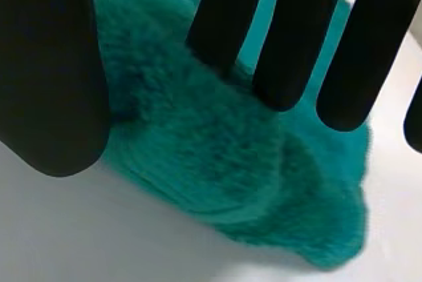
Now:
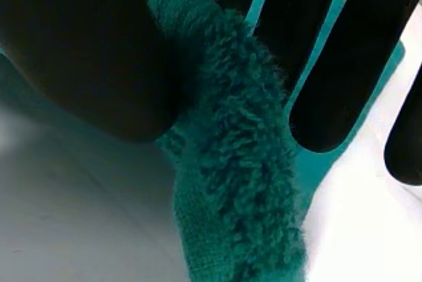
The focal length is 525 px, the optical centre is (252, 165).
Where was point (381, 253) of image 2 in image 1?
out of view
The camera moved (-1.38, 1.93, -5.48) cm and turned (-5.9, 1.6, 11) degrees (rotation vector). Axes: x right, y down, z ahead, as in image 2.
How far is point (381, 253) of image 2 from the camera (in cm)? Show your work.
Same point in image 1: out of view, so can't triangulate
Depth ≈ 23.2 cm
